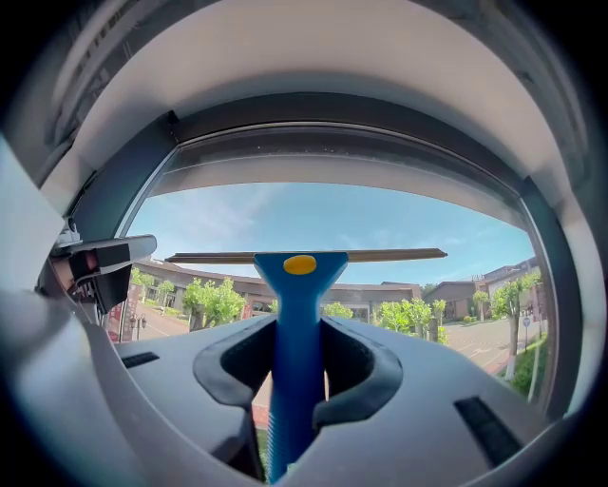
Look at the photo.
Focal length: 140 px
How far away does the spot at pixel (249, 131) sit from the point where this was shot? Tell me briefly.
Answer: The camera is 13.2 inches from the spot at pixel (249, 131).
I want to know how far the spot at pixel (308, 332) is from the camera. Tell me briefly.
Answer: Roughly 3.2 inches from the viewpoint.
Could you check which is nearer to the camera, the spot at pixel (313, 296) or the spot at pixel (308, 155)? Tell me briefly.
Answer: The spot at pixel (313, 296), it seems.
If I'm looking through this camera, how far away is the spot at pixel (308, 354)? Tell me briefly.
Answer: 2.9 inches from the camera.
